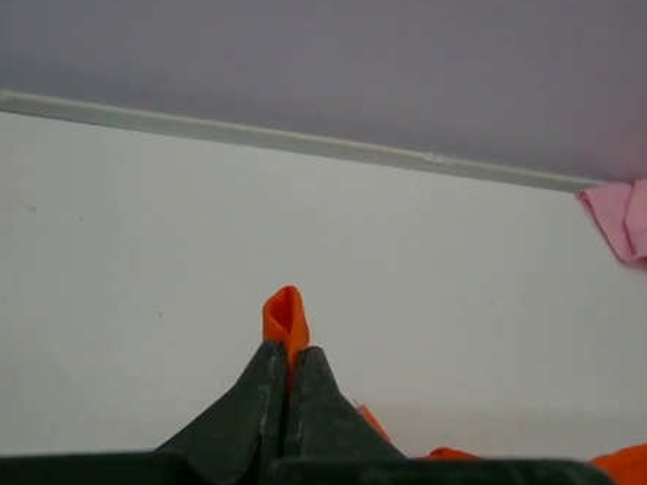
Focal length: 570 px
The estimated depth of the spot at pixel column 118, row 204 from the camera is 626 millimeters.
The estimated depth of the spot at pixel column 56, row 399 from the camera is 494 millimeters.
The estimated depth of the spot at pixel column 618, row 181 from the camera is 822 millimeters.
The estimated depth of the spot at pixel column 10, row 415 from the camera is 479 millimeters.
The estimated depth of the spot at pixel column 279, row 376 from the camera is 113 millimeters.
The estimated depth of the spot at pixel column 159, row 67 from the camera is 672 millimeters.
